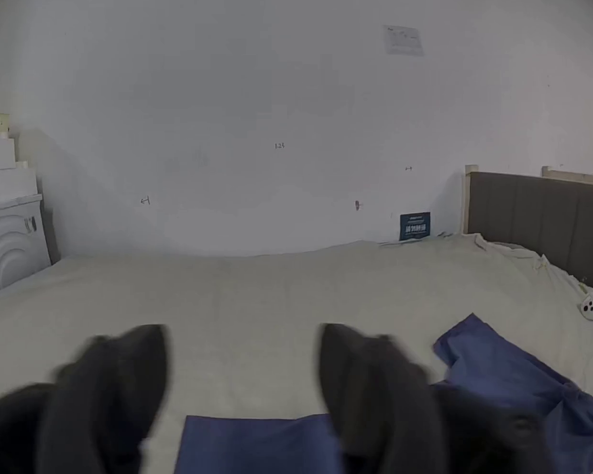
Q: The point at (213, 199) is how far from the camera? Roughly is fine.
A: approx. 115 centimeters
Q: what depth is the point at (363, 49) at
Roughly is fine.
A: approx. 104 centimeters
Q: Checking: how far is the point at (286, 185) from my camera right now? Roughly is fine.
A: approx. 117 centimeters
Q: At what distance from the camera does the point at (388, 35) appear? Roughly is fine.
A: approx. 103 centimeters
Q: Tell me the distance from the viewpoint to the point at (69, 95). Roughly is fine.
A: approx. 91 centimeters
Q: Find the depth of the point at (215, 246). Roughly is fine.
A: approx. 120 centimeters
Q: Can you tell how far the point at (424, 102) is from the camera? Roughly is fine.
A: approx. 114 centimeters
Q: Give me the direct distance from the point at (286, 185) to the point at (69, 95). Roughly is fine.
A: approx. 123 centimeters
